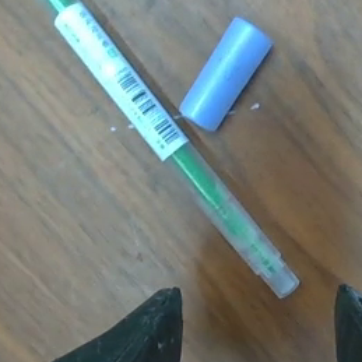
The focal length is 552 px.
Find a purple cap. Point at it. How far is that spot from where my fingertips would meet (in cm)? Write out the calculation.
Where the fingertips would meet: at (256, 298), depth ≈ 14.9 cm
Purple cap: at (224, 72), depth ≈ 15.0 cm
Ahead = object depth - fingertip depth = 15.0 - 14.9 = 0.1 cm
Right of the fingertips ≈ -0.9 cm
Down from the fingertips ≈ -6.2 cm
Straight-line distance = √(ahead² + right² + down²) = √(0.1² + (-0.9)² + (-6.2)²) = 6.3 cm
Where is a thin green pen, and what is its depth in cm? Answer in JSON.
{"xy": [130, 98], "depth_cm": 15.3}
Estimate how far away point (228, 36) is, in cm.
14.9
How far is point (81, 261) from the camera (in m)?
0.173
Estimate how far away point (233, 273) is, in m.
0.171
